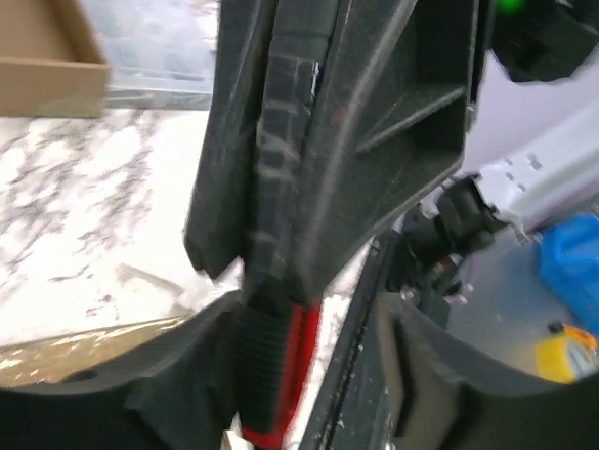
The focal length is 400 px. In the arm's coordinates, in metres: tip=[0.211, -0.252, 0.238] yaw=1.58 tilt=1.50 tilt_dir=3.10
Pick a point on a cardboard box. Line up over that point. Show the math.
Cardboard box: at (53, 66)
Spot straight below the gripper: (155, 417)
Error right in the picture ≈ -0.153 m
Error up in the picture ≈ 0.229 m
Picture right, in the arm's axes = (cos(yaw), sin(yaw)) = (cos(1.58), sin(1.58)) = (-0.009, 1.000)
Picture up, in the arm's axes = (-sin(yaw), cos(yaw)) = (-1.000, -0.009)
Move = error right × picture right + error up × picture up = -0.153 × (-0.009, 1.000) + 0.229 × (-1.000, -0.009) = (-0.228, -0.155) m
Target = tip + move = (0.211, -0.252) + (-0.228, -0.155) = (-0.017, -0.407) m
Distance to move = √((-0.228)² + (-0.155)²) = 0.276 m
Lined up to begin with (within 0.02 m)? 0.276 ≥ 0.02, so no
